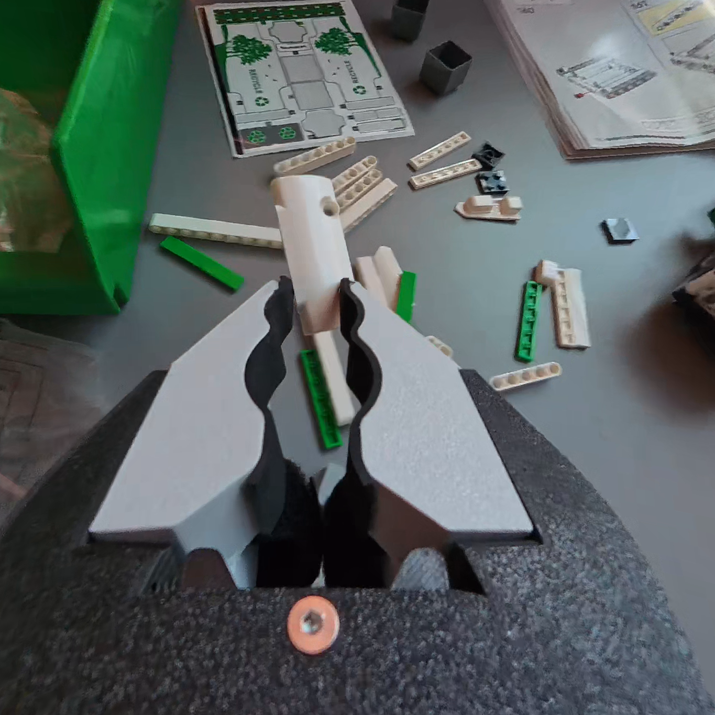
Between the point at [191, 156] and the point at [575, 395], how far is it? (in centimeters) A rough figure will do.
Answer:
I get 25 centimeters.
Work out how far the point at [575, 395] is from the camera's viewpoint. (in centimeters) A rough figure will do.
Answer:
The camera is 23 centimeters from the point at [575, 395].
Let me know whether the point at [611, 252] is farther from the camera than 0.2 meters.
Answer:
Yes
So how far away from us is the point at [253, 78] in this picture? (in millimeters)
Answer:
Maybe 264 millimeters.
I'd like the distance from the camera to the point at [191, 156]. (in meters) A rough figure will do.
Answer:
Around 0.23 meters.
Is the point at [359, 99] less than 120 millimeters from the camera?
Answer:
No
